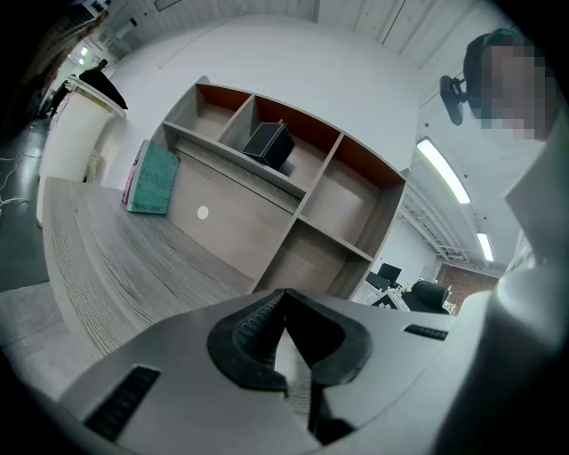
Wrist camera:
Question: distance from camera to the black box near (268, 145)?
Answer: About 29.8cm.

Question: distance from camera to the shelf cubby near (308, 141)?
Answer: About 44.6cm.

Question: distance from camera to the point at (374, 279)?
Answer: About 246.6cm.

